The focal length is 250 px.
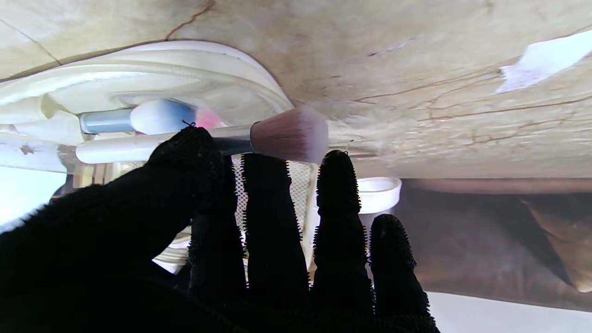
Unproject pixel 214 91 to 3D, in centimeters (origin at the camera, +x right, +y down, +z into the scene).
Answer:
(-4.3, -4.8, 14.6)

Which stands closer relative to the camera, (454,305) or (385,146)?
(385,146)

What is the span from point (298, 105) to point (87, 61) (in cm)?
11.6

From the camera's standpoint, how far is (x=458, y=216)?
478 millimetres

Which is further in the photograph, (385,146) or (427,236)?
(427,236)

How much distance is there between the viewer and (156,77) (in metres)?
0.130

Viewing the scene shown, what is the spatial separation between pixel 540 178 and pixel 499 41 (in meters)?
0.496

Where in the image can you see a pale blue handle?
(108,121)

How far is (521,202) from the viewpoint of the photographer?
44.3 centimetres

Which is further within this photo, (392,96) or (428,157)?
(428,157)

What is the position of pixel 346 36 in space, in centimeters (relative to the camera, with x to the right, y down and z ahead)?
(2.3, -5.5, 10.1)

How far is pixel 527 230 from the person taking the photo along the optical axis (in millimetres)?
431

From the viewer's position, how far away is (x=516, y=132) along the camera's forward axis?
20.3cm

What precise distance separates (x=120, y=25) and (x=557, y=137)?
0.312 meters

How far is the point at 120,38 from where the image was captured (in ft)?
0.354

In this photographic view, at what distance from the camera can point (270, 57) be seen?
0.118m

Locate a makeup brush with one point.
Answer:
(259, 138)

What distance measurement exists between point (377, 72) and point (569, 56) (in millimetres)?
78

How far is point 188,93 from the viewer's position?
5.81 inches
